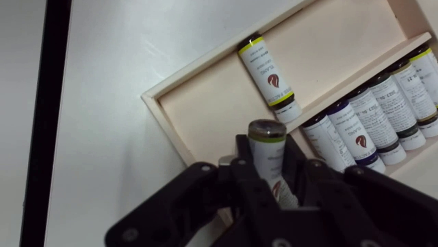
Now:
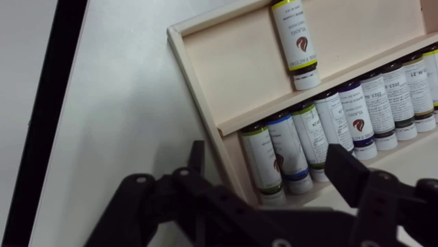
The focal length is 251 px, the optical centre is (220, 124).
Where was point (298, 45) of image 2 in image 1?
[270, 82]
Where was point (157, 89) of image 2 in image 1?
[145, 151]
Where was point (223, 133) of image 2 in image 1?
hidden
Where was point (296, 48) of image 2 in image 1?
[269, 86]
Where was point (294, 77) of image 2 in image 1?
[275, 112]
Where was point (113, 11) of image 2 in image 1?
[94, 90]
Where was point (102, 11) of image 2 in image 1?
[84, 92]
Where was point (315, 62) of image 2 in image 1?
[292, 94]
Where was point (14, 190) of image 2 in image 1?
out of view
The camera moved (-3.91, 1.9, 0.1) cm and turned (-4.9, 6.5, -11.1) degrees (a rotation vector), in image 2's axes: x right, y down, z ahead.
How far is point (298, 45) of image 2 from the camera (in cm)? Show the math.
In image 1: (270, 82)
Lens distortion: small
With the camera's turn undone = (270, 82) rotated by (4.9, -6.5, 11.1) degrees = (251, 68)
Shift in x = 251 - 298 = -47 px
Pixels from centre = 251 - 220 = 31 px
Depth = (focal length × move right - pixels from centre × move ahead) / shift = (251 × (-3.91) - 31 × 0.1) / (-47) = (-981.41 - 3.1) / (-47) = -984.51 / (-47) = 20.9 cm
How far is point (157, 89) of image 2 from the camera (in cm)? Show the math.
In image 1: (145, 151)
Lens distortion: small
With the camera's turn undone = (145, 151) rotated by (4.9, -6.5, 11.1) degrees = (111, 112)
Shift in x = 111 - 157 = -46 px
Pixels from centre = 111 - 220 = -109 px
Depth = (focal length × move right - pixels from centre × move ahead) / shift = (251 × (-3.91) - (-109) × 0.1) / (-46) = (-981.41 - (-10.9)) / (-46) = -970.51 / (-46) = 21.1 cm
